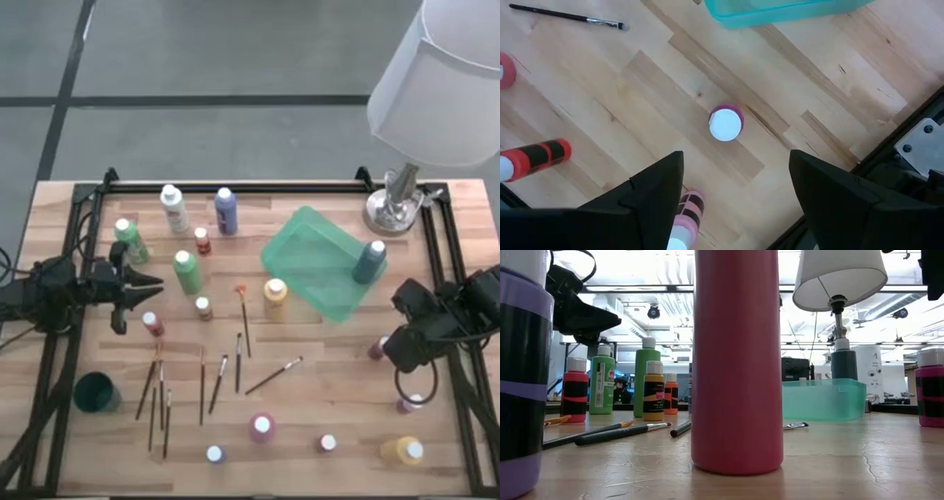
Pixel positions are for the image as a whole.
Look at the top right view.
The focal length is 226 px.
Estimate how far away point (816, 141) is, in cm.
28.5
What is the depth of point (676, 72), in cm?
28.5
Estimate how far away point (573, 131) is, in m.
0.302
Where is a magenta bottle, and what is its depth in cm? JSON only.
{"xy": [725, 123], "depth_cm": 18.8}
